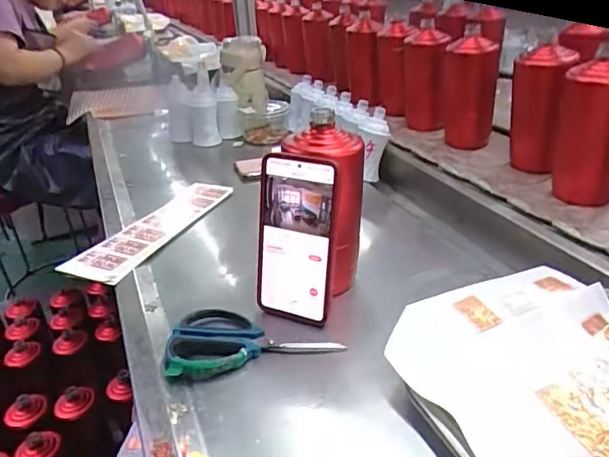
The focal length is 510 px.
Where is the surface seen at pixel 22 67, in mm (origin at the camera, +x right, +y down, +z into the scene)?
(-721, -413, 1307)

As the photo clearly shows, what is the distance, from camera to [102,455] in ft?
3.310

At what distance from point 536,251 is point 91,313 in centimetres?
103.5

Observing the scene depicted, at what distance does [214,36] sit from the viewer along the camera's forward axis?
6.772 feet

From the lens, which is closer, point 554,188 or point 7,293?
point 554,188

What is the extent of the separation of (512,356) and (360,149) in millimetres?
241

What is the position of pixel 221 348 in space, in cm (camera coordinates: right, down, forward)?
(-7.9, 11.4, 48.5)

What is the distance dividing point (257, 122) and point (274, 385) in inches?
29.63

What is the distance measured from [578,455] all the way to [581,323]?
5.92 inches

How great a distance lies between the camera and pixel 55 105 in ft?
5.024

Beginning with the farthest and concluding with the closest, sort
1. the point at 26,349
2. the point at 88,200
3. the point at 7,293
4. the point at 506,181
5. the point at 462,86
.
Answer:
1. the point at 7,293
2. the point at 88,200
3. the point at 26,349
4. the point at 462,86
5. the point at 506,181

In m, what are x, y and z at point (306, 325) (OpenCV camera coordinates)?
(0.002, 0.100, 0.524)

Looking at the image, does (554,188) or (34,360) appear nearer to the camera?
(554,188)

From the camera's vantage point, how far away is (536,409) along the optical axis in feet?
1.327

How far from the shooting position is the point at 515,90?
778 millimetres

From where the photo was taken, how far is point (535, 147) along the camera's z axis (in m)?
0.783

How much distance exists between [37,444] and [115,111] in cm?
77.8

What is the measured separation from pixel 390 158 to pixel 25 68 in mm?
1034

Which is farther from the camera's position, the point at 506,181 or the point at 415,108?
the point at 415,108

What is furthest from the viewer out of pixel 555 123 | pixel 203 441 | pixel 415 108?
pixel 415 108

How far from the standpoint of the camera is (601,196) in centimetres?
69.3

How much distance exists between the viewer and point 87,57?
1.498 m

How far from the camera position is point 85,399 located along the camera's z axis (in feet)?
3.231
